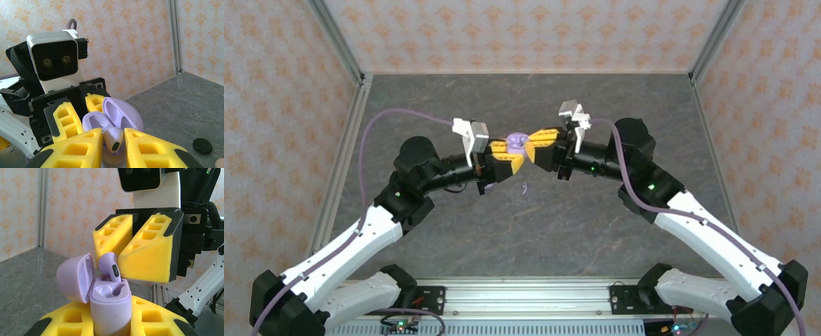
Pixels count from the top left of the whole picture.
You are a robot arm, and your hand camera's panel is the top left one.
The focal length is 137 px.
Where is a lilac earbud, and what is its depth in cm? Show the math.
Position in the image: (112, 138)
Endpoints: (112, 127), (114, 152)
Apparent size = √((114 − 112)² + (152 − 127)²) = 25 px
Real size ≈ 1.6 cm
Distance from the camera = focal length × real size / apparent size = 137 × 1.6 / 25 = 8.8 cm
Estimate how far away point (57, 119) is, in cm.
12.1
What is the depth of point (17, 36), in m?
0.562
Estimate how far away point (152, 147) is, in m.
0.071
